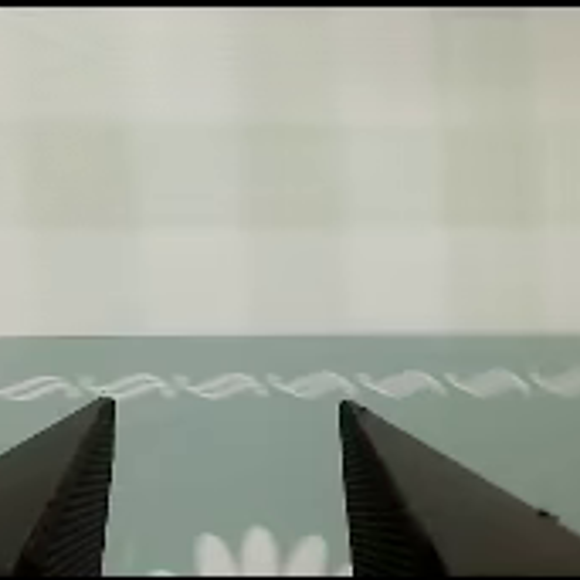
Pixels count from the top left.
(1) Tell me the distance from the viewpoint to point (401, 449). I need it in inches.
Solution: 3.9 inches.
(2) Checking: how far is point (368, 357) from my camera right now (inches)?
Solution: 12.1 inches.
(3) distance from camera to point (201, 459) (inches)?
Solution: 11.6 inches.
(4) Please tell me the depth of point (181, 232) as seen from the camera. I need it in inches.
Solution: 11.6 inches.
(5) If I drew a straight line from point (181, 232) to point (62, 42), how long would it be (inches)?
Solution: 3.1 inches.
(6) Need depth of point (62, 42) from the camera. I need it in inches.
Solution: 11.3 inches.
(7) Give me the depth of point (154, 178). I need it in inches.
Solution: 11.5 inches.
